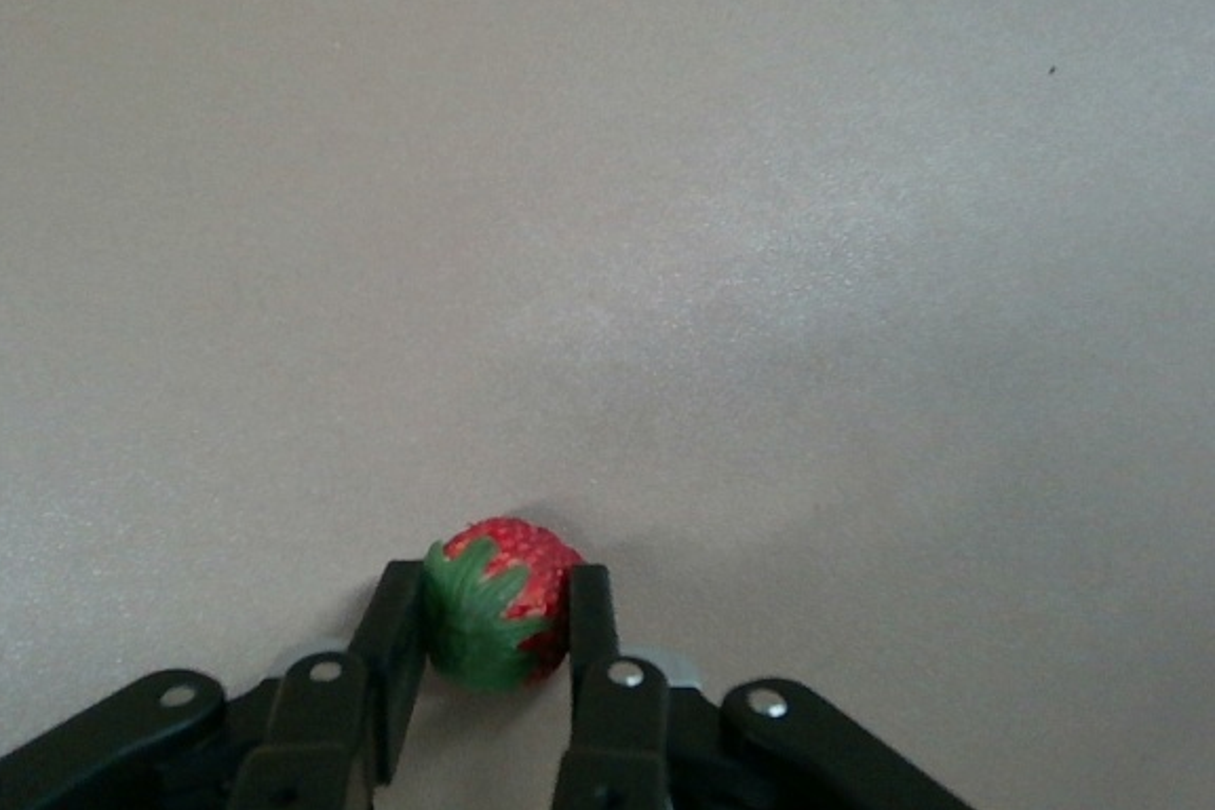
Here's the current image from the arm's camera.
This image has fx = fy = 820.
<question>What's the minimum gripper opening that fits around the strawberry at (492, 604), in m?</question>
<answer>0.027 metres</answer>
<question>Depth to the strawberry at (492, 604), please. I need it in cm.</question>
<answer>14.4 centimetres</answer>
